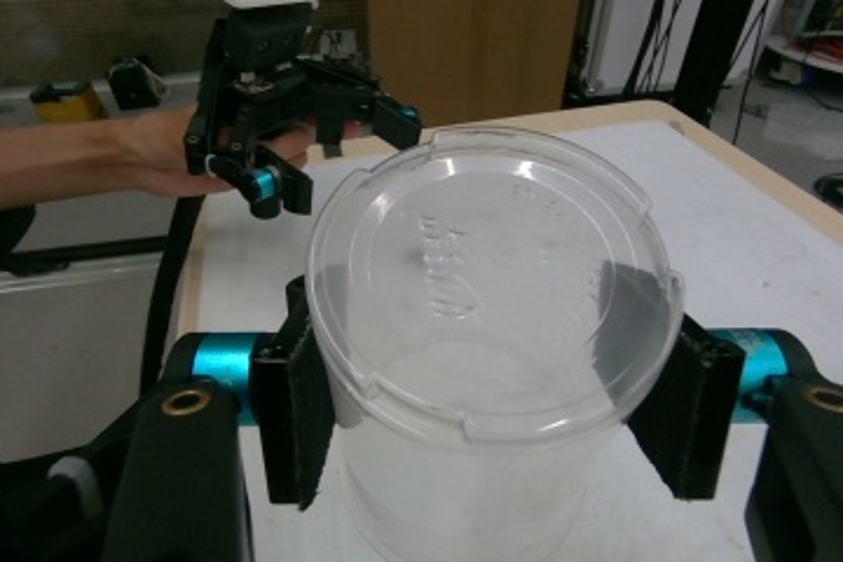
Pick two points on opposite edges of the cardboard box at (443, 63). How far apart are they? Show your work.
True size ~ 71.1 cm
Endpoints: (373, 63), (567, 63)
Size in the image = 567 - 373 = 194 px
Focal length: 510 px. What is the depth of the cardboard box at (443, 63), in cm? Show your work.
Distance = focal length * true size / size in the image = 510 * 71.1 / 194 = 186.9 cm
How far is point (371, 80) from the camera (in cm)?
33.6
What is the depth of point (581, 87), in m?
1.974
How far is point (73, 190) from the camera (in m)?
0.359
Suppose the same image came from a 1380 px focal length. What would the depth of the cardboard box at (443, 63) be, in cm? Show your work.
Distance = focal length * true size / size in the image = 1380 * 71.1 / 194 = 505.8 cm
